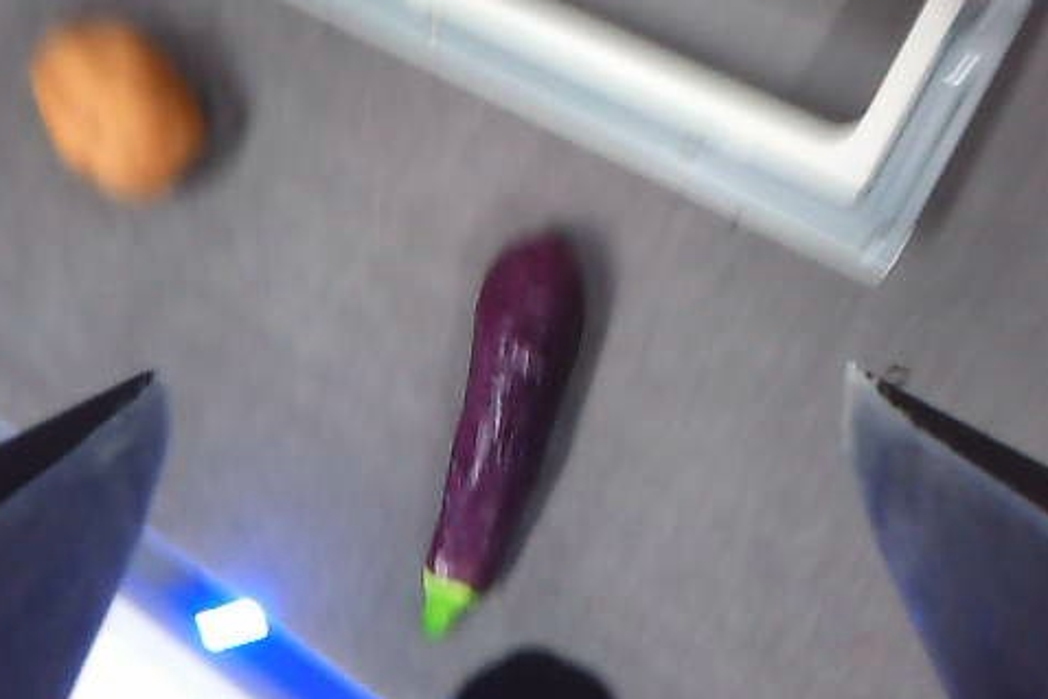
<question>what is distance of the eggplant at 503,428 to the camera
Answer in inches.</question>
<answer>Around 15.5 inches</answer>
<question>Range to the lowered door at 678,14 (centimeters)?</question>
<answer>Around 44.3 centimeters</answer>
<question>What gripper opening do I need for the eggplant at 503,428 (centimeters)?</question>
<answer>Around 3.7 centimeters</answer>
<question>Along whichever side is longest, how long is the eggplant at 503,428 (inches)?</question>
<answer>Around 6.0 inches</answer>
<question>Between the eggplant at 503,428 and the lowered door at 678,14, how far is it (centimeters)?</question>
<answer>Around 19.8 centimeters</answer>
